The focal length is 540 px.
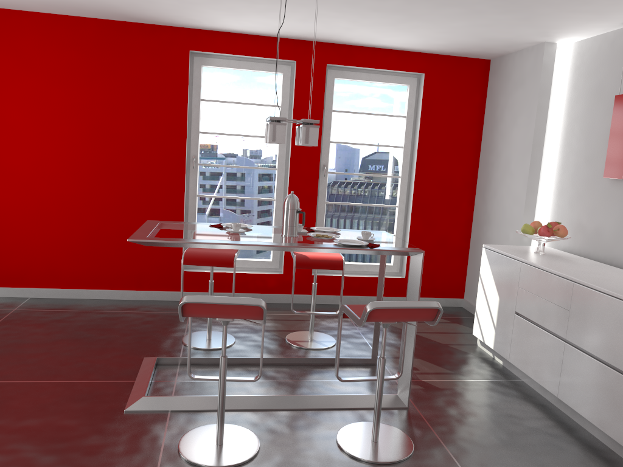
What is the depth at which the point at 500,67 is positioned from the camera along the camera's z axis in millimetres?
5294

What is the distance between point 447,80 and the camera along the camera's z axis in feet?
17.9

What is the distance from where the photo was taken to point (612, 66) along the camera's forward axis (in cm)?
405

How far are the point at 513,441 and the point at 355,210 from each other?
3.03m

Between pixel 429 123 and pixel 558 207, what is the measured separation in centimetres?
154

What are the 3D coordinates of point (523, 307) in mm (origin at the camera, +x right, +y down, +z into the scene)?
(1522, 535, 3872)

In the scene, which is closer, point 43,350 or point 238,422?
point 238,422

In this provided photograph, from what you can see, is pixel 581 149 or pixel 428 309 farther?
pixel 581 149

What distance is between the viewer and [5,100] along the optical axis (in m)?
4.83

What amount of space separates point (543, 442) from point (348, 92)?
365 centimetres

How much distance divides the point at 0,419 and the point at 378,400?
6.67ft

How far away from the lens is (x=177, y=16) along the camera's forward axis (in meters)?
4.56

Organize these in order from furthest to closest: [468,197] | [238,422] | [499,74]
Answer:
[468,197] > [499,74] > [238,422]

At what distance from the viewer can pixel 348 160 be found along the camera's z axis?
5542 mm

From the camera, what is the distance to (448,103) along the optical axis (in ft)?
18.0

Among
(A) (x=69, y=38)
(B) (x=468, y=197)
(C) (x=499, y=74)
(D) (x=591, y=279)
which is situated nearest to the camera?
(D) (x=591, y=279)

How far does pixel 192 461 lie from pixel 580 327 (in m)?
2.36

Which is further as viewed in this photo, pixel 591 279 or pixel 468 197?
pixel 468 197

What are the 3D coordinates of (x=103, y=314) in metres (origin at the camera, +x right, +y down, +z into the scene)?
(-1.84, 0.71, 4.78)

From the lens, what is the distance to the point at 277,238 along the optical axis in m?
3.30

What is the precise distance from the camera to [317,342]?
173 inches

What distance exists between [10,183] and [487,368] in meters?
4.44

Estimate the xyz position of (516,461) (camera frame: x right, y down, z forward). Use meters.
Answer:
(1.08, 1.20, 2.84)
